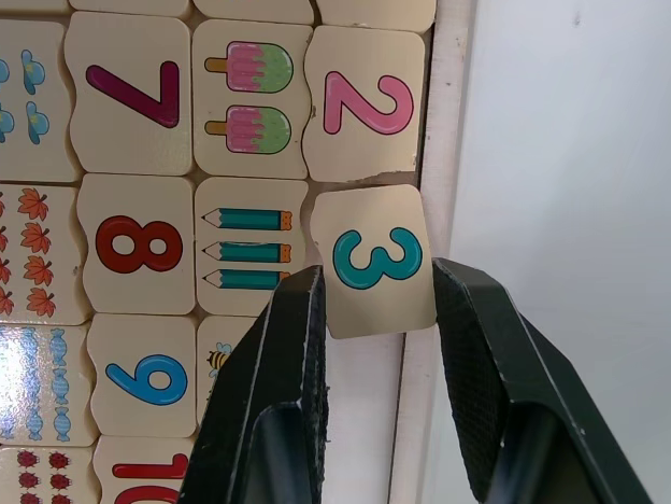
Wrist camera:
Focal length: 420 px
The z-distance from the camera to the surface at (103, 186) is 10 centimetres.
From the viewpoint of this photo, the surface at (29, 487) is 12 centimetres away.
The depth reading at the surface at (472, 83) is 10 centimetres.
